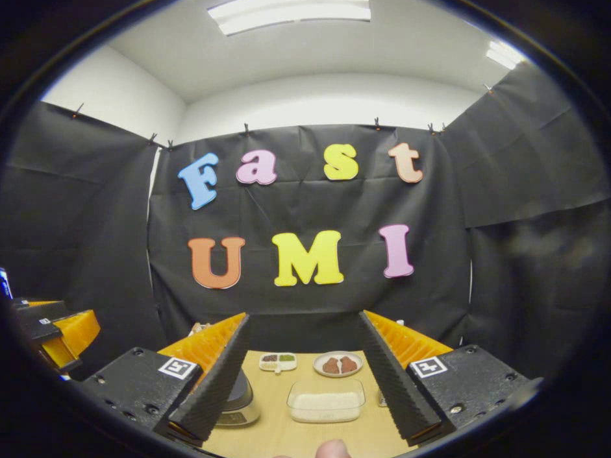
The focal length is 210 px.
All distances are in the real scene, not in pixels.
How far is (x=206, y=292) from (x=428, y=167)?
5.130ft

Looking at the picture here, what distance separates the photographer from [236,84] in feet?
5.796

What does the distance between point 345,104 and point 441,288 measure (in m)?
1.882

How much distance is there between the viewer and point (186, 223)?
1062 mm

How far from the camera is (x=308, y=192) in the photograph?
1108 millimetres

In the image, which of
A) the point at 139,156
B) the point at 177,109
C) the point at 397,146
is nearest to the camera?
the point at 139,156

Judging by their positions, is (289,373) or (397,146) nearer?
(289,373)

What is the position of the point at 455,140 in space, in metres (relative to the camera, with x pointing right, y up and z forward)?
(0.999, 0.678, 0.986)

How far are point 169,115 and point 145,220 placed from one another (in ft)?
5.053

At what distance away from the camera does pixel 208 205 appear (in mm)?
1080

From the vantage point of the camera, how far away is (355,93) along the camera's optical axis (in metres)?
1.653

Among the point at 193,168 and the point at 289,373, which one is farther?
the point at 193,168

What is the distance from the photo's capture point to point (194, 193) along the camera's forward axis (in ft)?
3.534

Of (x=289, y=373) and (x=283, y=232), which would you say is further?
(x=283, y=232)

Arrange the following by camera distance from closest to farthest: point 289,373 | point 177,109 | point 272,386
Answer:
1. point 272,386
2. point 289,373
3. point 177,109

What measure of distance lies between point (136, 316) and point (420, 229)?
1662mm

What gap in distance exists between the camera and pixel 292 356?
31.11 inches

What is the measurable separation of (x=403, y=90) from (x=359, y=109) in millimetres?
802

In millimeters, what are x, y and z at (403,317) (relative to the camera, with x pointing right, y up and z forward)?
(537, -542, 945)

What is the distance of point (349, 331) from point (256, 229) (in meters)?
0.801

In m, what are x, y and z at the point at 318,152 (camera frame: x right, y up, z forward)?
(0.077, 0.507, 1.143)

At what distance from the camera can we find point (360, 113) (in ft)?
5.186

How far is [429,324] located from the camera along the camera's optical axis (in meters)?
0.894
